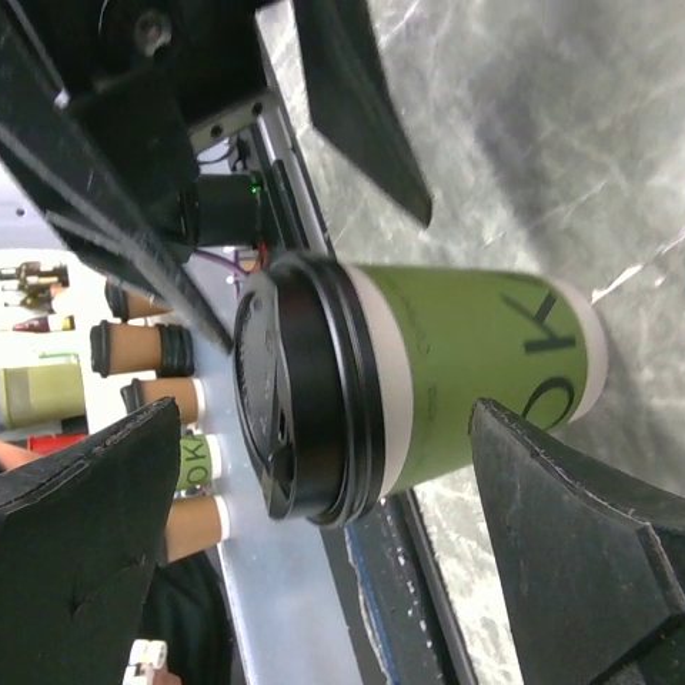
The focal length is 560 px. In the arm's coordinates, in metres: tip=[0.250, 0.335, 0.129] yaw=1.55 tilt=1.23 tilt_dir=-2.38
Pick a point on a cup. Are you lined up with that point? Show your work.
Cup: pixel (366, 364)
Spot straight below the gripper: (345, 406)
Offset right in the picture ≈ 0.002 m
Offset up in the picture ≈ 0.011 m
Picture right, in the arm's axes = (cos(yaw), sin(yaw)) = (cos(1.55), sin(1.55)) = (0.021, 1.000)
Picture up, in the arm's axes = (-sin(yaw), cos(yaw)) = (-1.000, 0.021)
Move = offset right × picture right + offset up × picture up = 0.002 × (0.021, 1.000) + 0.011 × (-1.000, 0.021) = (-0.011, 0.002) m
Goal = tip + move = (0.250, 0.335) + (-0.011, 0.002) = (0.239, 0.337) m
Length of the move = √((-0.011)² + 0.002²) = 0.011 m
Lined up (within 0.02 m)? 0.011 < 0.02, so yes
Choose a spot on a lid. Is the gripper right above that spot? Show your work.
Lid: pixel (304, 367)
Spot straight below the gripper: (345, 406)
Offset right in the picture ≈ -0.004 m
Offset up in the picture ≈ 0.010 m
Picture right, in the arm's axes = (cos(yaw), sin(yaw)) = (cos(1.55), sin(1.55)) = (0.021, 1.000)
Picture up, in the arm's axes = (-sin(yaw), cos(yaw)) = (-1.000, 0.021)
Move = offset right × picture right + offset up × picture up = -0.004 × (0.021, 1.000) + 0.010 × (-1.000, 0.021) = (-0.010, -0.004) m
Goal = tip + move = (0.250, 0.335) + (-0.010, -0.004) = (0.240, 0.331) m
Length of the move = √((-0.010)² + (-0.004)²) = 0.011 m
Lined up (within 0.02 m)? 0.011 < 0.02, so yes
